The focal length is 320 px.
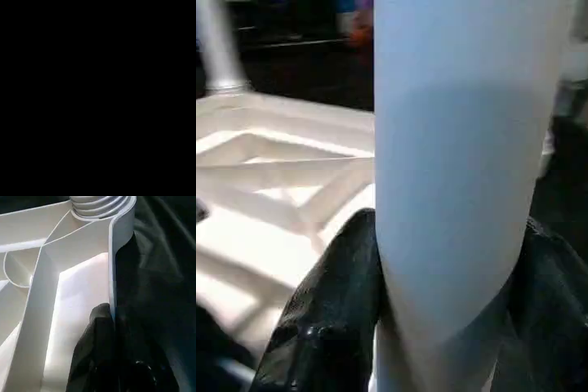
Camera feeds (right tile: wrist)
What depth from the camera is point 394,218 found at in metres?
0.063

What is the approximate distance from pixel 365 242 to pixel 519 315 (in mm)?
40

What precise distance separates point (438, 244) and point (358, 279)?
0.016 metres

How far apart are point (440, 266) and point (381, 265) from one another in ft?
0.048

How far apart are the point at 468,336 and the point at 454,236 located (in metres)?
0.028

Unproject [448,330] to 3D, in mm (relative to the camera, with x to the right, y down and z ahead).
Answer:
(13, 30, 71)

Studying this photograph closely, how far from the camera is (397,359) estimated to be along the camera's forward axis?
0.264ft

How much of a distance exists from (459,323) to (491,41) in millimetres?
56

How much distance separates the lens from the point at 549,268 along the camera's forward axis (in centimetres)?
6.2

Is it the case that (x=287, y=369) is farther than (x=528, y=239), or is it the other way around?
(x=528, y=239)

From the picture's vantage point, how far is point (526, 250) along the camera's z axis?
0.227ft

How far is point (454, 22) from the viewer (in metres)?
0.045

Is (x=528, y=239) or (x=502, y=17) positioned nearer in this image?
(x=502, y=17)

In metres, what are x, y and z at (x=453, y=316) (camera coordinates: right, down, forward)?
(0.013, 0.026, 0.069)

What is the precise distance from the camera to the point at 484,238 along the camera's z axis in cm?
6.0

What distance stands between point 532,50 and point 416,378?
0.077 m

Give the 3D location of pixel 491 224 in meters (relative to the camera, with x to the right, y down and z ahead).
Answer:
(0.019, 0.005, 0.059)

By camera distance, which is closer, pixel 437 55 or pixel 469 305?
pixel 437 55

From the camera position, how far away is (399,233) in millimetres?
63

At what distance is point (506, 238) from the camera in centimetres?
6.2

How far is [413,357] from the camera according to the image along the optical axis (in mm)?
77
